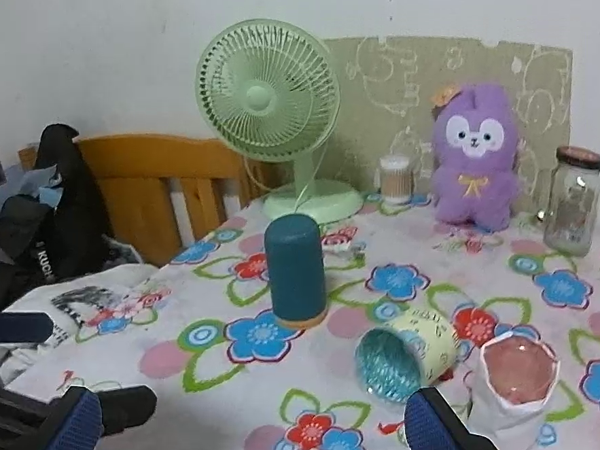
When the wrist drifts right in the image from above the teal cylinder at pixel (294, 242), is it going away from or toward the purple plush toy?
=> toward
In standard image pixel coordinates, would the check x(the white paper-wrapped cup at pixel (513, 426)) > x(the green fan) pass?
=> yes
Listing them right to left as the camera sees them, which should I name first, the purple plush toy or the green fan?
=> the purple plush toy
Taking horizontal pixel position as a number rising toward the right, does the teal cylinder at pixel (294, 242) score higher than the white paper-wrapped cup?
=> no
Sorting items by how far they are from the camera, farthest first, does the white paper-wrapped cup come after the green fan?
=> yes
